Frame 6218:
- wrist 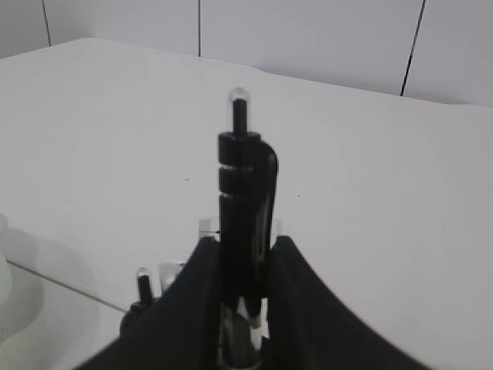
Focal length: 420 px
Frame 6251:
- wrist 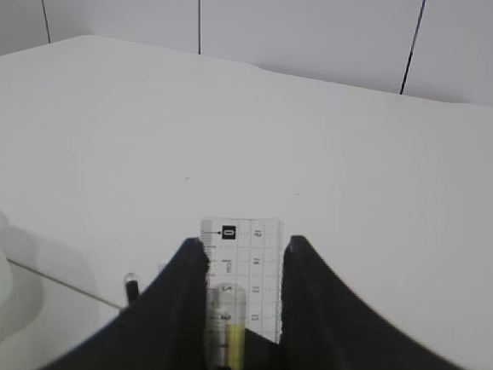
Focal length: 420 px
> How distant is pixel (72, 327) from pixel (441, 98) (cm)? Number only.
67.1
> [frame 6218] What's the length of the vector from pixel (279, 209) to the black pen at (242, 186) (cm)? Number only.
31.5
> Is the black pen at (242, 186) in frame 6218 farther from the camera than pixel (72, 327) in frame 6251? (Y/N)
N
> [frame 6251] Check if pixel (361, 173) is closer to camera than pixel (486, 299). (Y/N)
N
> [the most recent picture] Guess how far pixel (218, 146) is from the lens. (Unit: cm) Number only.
52.7
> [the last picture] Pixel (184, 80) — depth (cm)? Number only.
73.3
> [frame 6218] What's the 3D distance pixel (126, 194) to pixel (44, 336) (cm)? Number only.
17.1
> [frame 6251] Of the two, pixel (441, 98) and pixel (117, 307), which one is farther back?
pixel (441, 98)
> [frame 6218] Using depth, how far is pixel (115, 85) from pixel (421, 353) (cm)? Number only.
60.3
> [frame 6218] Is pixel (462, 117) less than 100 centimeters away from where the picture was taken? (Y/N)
Y
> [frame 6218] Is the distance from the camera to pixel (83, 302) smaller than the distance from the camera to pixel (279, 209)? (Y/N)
Y
